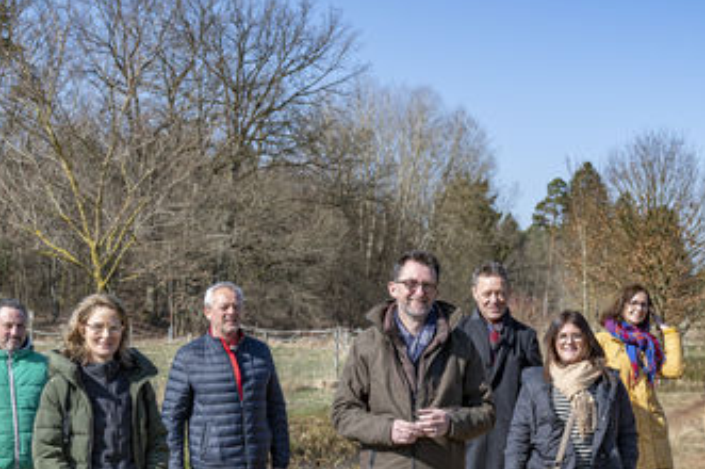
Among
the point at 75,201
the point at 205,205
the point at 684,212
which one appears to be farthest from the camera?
the point at 205,205

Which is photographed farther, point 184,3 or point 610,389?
point 184,3

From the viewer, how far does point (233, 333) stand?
574 cm

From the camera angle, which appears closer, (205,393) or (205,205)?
(205,393)

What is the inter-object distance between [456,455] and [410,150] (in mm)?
40760

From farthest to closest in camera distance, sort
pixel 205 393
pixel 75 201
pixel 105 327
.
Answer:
1. pixel 75 201
2. pixel 205 393
3. pixel 105 327

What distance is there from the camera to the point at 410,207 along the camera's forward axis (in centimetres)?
4386

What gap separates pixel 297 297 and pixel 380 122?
11619mm

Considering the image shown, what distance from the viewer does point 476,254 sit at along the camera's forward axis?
44767mm

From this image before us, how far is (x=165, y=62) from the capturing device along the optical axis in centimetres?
3082

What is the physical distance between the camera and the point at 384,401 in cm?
424

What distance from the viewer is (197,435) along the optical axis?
18.8 feet

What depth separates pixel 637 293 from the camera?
684 centimetres

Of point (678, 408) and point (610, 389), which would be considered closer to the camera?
point (610, 389)

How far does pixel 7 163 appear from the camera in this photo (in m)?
20.1

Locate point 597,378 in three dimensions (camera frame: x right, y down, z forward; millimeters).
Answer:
(1232, 727, 4931)

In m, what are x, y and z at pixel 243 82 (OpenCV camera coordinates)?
(-4.06, -5.59, 37.09)

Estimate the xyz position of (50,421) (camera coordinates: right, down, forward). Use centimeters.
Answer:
(-134, 82, 424)

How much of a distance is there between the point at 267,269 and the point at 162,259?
13.4 meters

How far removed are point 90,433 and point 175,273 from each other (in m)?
20.9

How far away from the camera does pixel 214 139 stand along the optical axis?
33.8 metres

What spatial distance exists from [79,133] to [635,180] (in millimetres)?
13553

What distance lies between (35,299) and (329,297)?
443 inches
